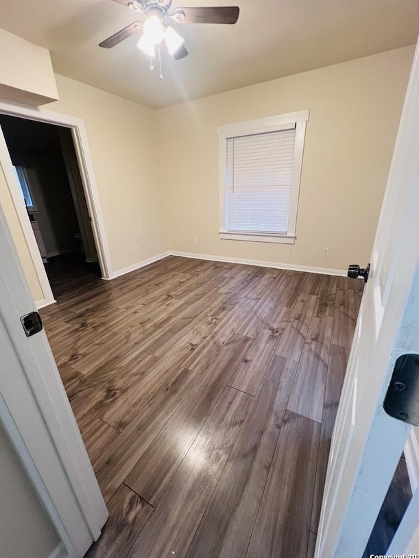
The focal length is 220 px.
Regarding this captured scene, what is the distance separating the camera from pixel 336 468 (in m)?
0.62

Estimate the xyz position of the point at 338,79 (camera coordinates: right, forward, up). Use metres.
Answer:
(1.52, 2.60, 2.35)

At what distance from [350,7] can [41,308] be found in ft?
13.5

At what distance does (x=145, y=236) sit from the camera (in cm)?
398

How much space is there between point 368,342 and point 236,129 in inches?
144

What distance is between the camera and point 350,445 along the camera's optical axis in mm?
448

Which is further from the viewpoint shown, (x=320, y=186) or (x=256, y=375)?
(x=320, y=186)

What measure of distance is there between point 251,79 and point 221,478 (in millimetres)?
3981

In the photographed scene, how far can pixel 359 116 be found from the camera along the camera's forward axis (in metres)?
2.62

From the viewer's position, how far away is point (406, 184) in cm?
37

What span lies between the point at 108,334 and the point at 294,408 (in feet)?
5.53

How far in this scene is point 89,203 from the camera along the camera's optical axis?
312cm

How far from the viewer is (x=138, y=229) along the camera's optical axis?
3847 millimetres

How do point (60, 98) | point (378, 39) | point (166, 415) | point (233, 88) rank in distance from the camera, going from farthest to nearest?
point (233, 88), point (60, 98), point (378, 39), point (166, 415)

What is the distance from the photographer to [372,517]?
0.38 m

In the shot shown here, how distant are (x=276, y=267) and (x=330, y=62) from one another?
2565mm

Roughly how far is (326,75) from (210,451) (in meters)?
3.90

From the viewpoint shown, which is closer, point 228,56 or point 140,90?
point 228,56

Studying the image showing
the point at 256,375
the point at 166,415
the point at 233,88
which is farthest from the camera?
the point at 233,88

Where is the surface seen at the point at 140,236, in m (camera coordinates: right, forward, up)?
(-1.22, 3.90, 0.75)

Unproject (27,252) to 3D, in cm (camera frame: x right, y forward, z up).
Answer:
(-209, 251, 30)

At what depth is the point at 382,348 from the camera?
319 millimetres

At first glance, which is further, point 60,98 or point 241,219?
point 241,219
